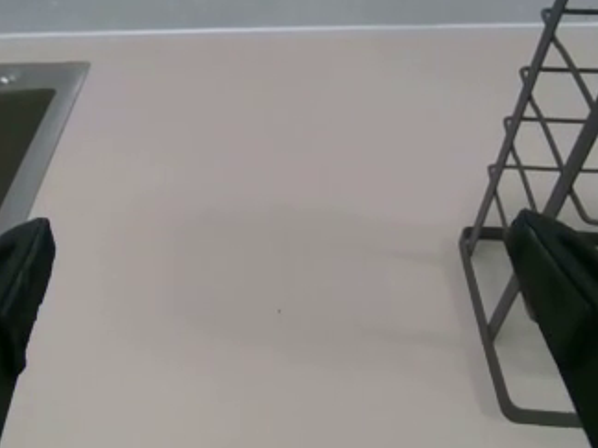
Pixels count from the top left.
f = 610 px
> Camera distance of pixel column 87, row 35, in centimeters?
69.0 centimeters.
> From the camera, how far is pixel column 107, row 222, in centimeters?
I'd estimate 42.5 centimeters.
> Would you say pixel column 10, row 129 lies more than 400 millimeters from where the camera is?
yes
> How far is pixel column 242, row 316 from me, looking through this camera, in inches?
Pixel column 242, row 316 sits about 14.2 inches away.
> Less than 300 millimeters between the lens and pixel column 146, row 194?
no
